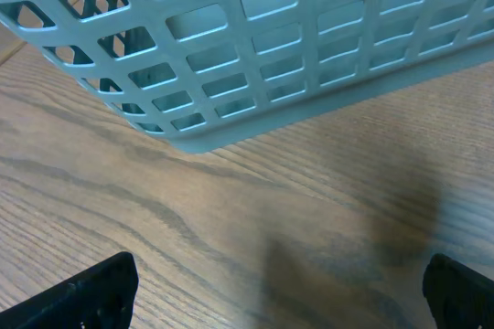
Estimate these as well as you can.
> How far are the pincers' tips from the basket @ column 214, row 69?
11.4 cm.
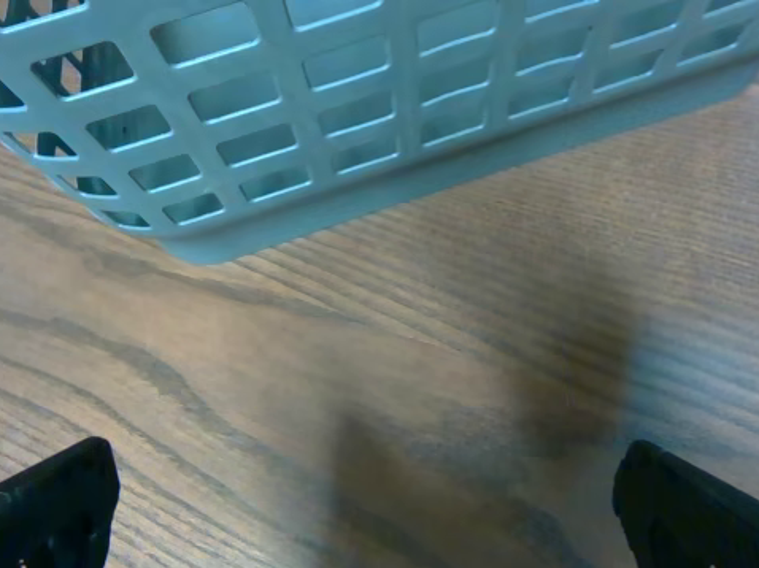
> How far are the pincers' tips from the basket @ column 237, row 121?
11.5 cm.
